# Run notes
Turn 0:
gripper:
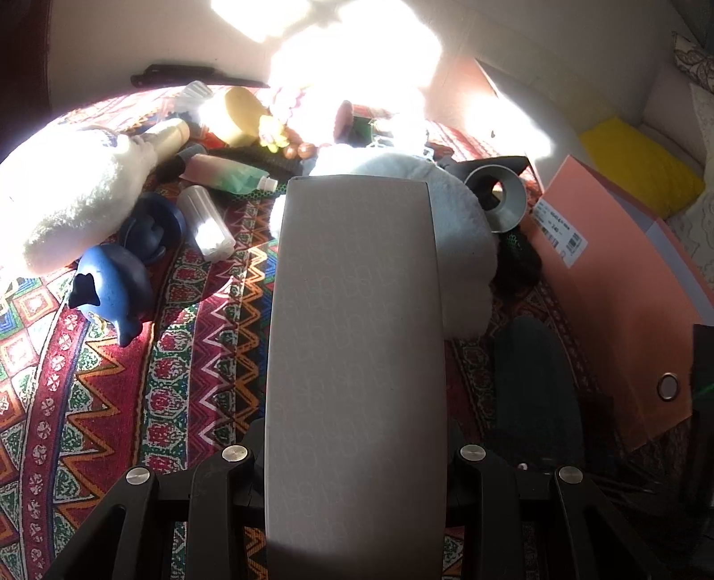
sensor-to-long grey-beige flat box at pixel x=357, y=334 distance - 7.3 centimeters
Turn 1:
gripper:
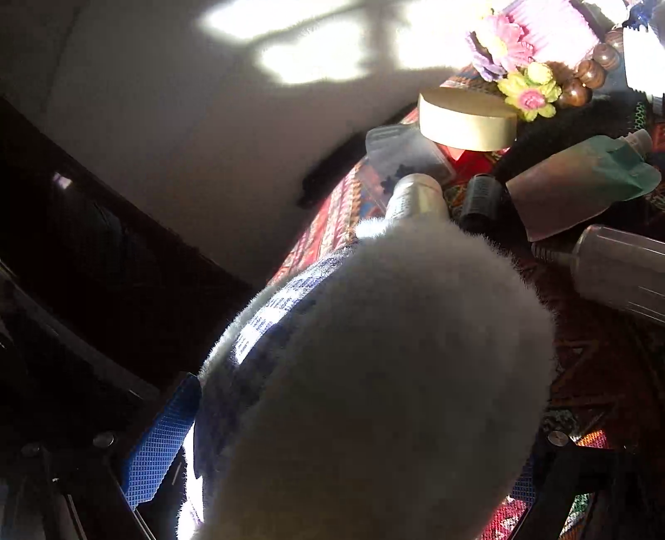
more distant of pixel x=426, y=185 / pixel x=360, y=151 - pixel x=360, y=151
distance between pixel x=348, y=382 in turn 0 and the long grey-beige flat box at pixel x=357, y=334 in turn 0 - 1.2 centimeters
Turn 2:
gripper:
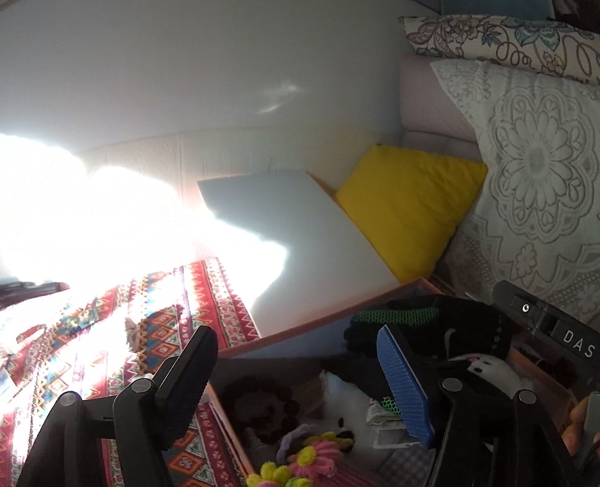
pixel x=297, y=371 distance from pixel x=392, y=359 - 18.9 centimeters
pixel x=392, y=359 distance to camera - 8.4 centimeters
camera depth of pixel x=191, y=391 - 6.8 centimeters
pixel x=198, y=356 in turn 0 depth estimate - 14.6 centimeters
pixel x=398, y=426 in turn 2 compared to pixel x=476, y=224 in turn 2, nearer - pixel x=398, y=426 in turn 2
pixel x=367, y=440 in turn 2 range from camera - 13.8 centimeters
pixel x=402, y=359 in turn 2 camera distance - 7.8 centimeters
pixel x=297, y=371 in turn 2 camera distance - 24.4 centimeters
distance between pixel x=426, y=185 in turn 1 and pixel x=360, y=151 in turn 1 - 49.6 centimeters
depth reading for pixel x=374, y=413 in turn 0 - 6.6 centimeters
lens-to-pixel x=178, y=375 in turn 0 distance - 13.5 centimeters
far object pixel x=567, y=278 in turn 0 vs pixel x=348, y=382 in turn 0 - pixel x=567, y=278 in turn 0
